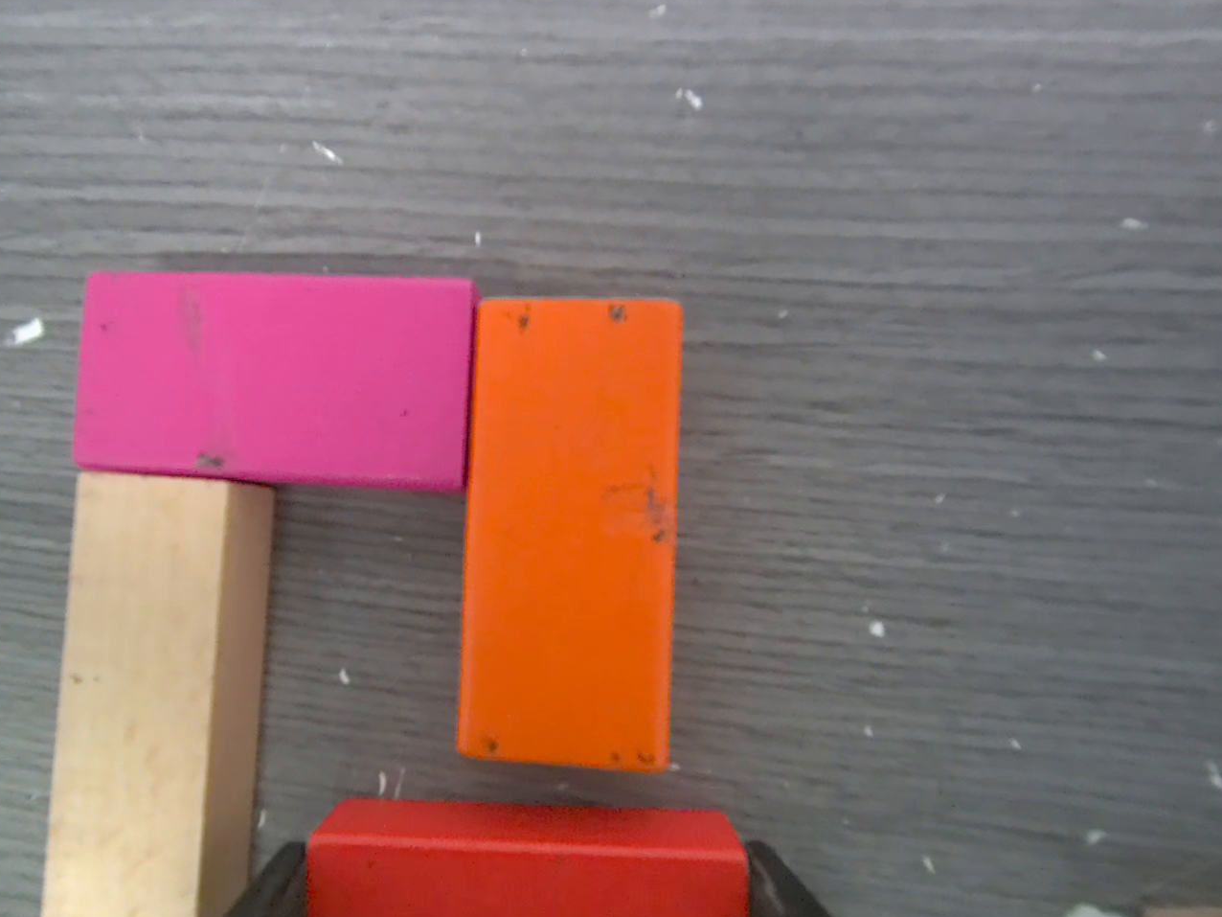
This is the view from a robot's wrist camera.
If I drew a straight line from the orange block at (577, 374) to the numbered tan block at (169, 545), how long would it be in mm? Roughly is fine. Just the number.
63
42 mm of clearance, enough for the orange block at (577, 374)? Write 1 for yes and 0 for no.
1
